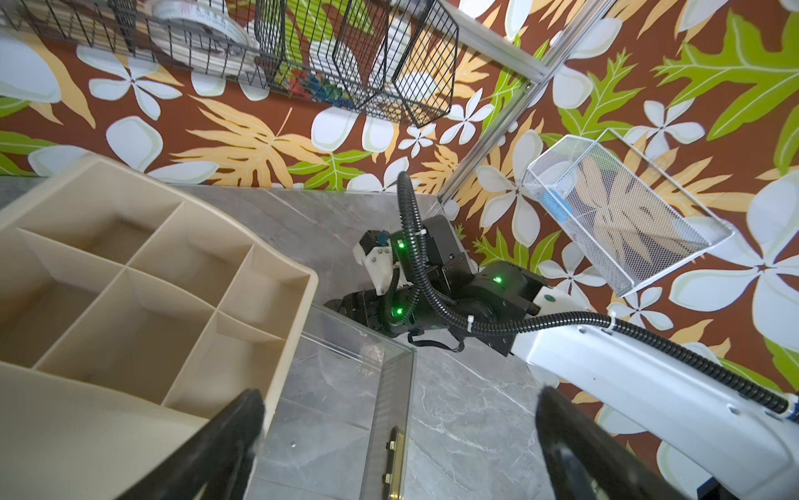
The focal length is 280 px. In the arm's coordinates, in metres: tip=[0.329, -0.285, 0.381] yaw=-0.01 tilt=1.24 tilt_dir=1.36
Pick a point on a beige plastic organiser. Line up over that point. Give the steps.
Beige plastic organiser: pixel (285, 268)
Where the gripper would land: (249, 481)
Gap right in the picture: about -0.042 m, after correcting for the viewing angle (in raw pixels, the point is right of the landing spot)
Gap up in the picture: about 0.114 m
Picture right, in the arm's axes = (cos(yaw), sin(yaw)) = (cos(-0.01), sin(-0.01)) = (1.000, -0.010)
Picture up, in the arm's axes = (-sin(yaw), cos(yaw)) = (0.010, 1.000)
Move = gap right * picture right + gap up * picture up = -0.042 * (1.000, -0.010) + 0.114 * (0.010, 1.000) = (-0.041, 0.114) m
Goal = tip + move = (0.329, -0.285) + (-0.041, 0.114) = (0.288, -0.171) m
Distance to move = sqrt((-0.041)^2 + 0.114^2) = 0.121 m
Lined up before the move (within 0.02 m)? 0.121 >= 0.02, so no
